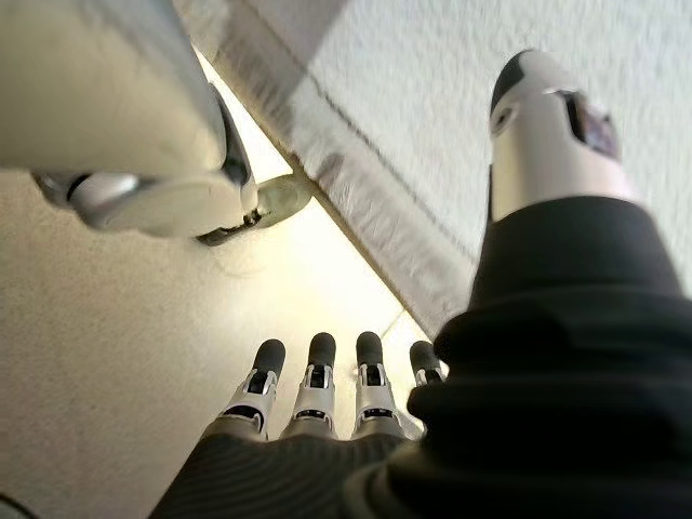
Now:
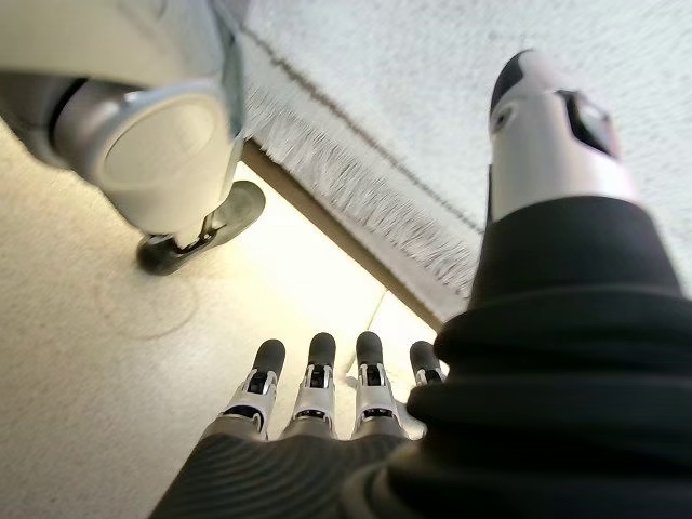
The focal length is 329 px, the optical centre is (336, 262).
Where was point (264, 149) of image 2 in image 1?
[302, 164]
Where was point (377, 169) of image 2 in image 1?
[400, 202]
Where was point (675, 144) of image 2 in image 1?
out of view
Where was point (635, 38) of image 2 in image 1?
out of view
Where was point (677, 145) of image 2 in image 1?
out of view
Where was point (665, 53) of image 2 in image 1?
out of view
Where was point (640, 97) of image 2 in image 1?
out of view
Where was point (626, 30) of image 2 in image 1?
out of view
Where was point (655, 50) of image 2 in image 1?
out of view
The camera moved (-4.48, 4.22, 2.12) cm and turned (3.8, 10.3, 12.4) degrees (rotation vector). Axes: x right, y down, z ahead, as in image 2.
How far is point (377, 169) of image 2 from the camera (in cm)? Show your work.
In image 1: (400, 202)
Lens distortion: small
Corrected for the turn = (400, 202) rotated by (-3.8, -10.3, -12.4) degrees = (329, 219)
Shift in y = 219 − 169 = 50 px
Pixels from centre = 219 − 262 = -43 px
Depth = (focal length × move down − pixels from centre × move ahead) / shift = (329 × 4.22 − (-43) × 2.12) / 50 = (1388.38 − (-91.16)) / 50 = 1479.54 / 50 = 29.6 cm
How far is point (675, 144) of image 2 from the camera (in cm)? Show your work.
In image 1: out of view, so can't triangulate
Depth ≈ 24.1 cm
